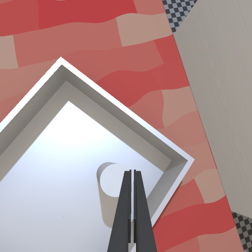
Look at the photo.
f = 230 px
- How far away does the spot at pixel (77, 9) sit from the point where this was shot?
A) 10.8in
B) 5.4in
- A
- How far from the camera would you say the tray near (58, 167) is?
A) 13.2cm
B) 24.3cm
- B
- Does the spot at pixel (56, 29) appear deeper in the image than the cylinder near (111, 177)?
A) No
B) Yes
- B
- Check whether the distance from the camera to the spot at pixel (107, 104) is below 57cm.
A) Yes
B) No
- A
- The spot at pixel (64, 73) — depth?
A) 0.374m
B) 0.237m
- B
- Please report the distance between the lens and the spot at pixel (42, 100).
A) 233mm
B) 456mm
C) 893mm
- A
